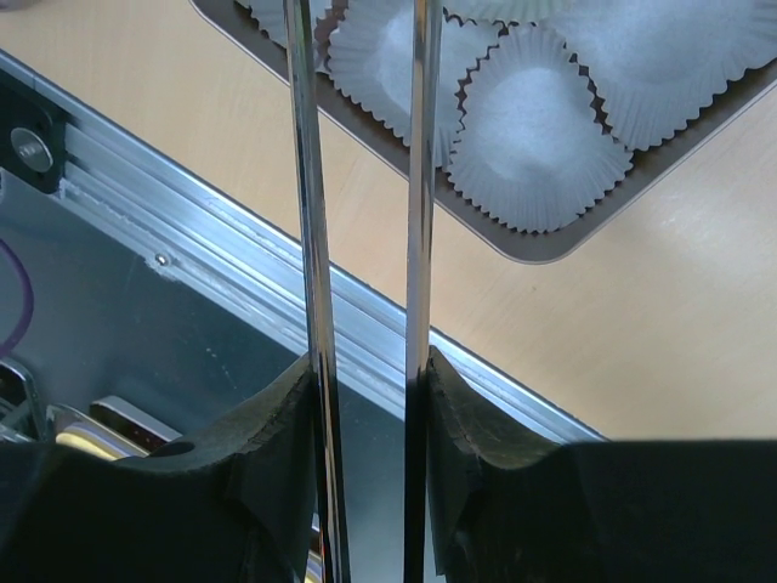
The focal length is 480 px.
Measured across, the paper cup located at 532,160 comes to 6.1 centimeters.
